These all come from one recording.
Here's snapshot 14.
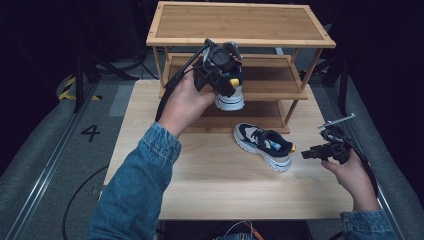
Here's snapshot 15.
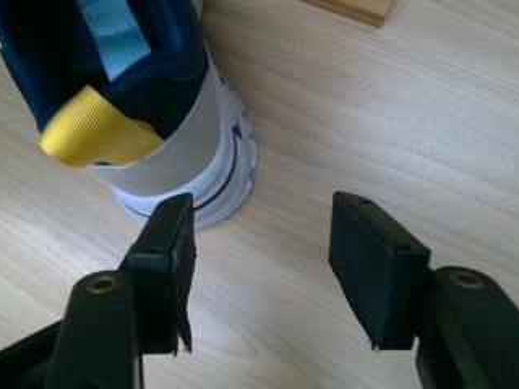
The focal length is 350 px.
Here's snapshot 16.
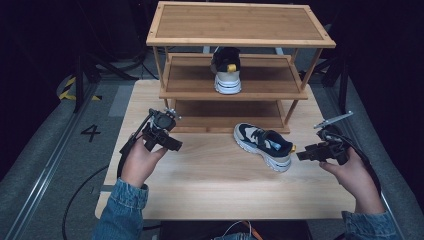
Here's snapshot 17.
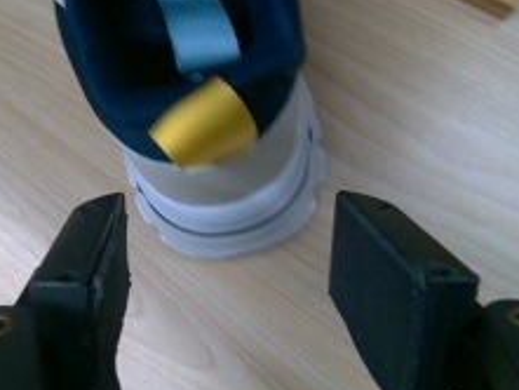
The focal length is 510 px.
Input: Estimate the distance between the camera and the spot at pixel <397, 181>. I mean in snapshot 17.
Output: Roughly 21.7 centimeters
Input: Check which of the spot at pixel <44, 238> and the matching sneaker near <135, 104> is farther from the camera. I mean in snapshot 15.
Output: The spot at pixel <44, 238>
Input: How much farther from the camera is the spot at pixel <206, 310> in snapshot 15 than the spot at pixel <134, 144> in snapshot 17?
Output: 4.0 centimeters
